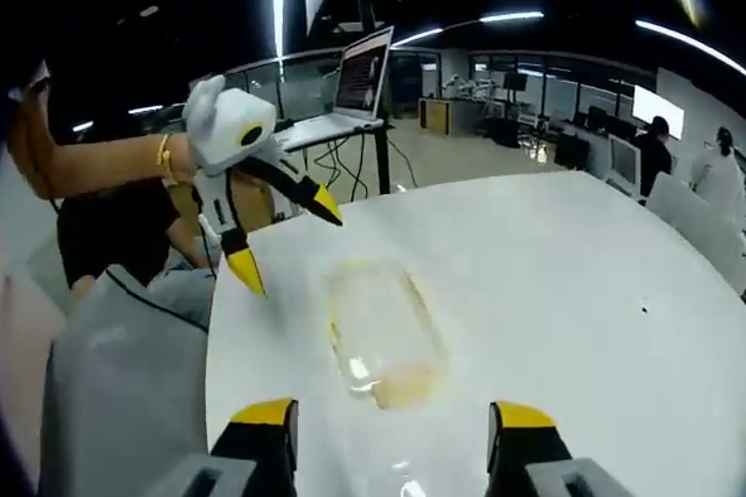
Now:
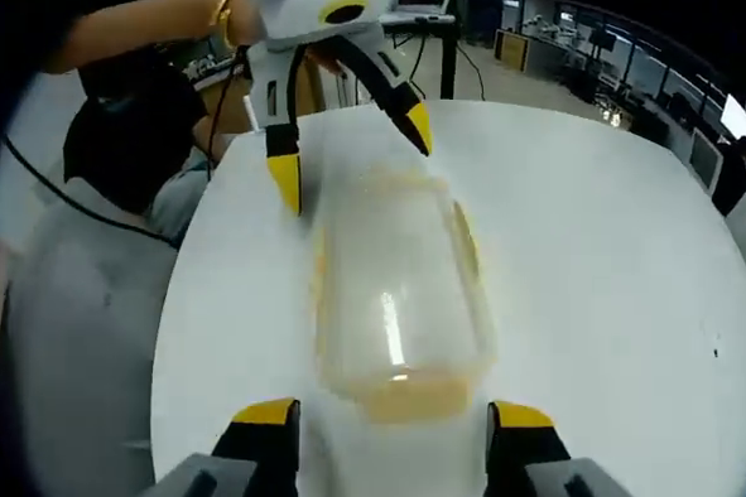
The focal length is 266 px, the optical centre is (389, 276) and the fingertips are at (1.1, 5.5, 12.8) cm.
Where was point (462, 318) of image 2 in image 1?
[426, 343]
